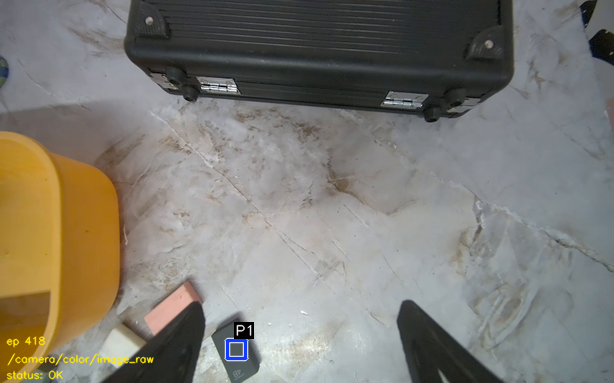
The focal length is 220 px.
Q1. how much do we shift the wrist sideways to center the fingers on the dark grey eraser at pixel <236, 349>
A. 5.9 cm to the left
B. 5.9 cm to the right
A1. A

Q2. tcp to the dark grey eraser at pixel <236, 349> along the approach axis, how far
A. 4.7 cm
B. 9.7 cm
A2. A

